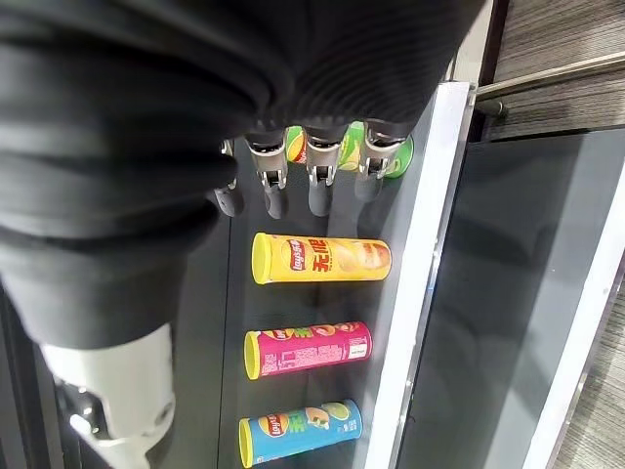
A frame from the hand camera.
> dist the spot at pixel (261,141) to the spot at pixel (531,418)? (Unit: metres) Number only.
0.845
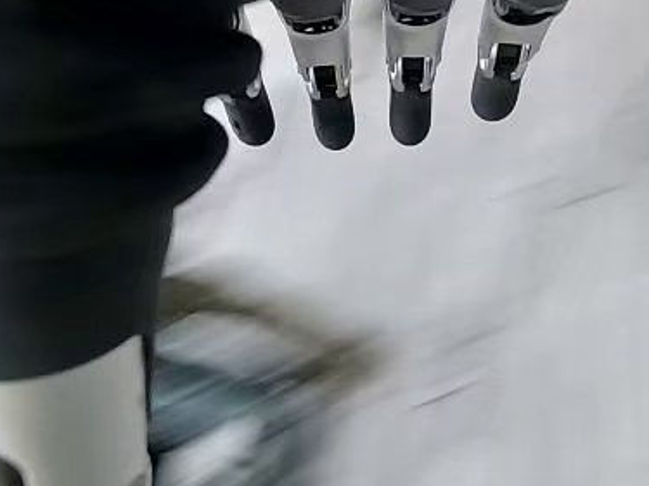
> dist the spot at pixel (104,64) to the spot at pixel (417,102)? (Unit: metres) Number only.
0.112
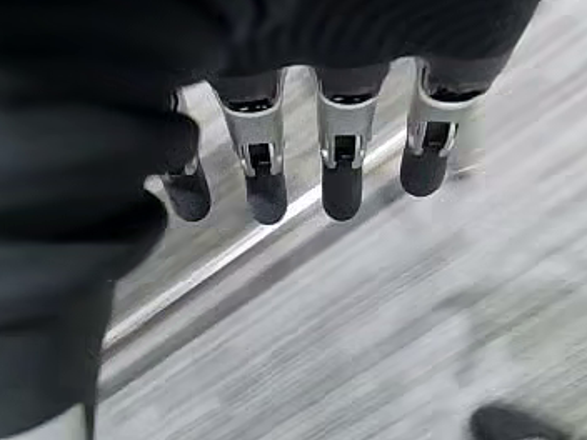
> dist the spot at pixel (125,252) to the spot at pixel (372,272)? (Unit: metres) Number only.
0.656
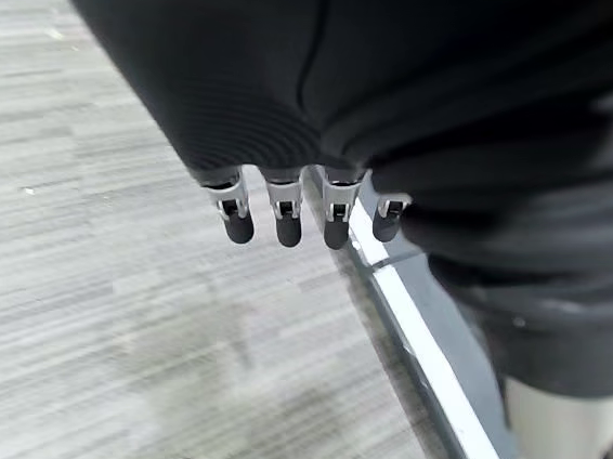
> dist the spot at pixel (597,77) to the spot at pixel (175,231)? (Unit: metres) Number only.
0.699
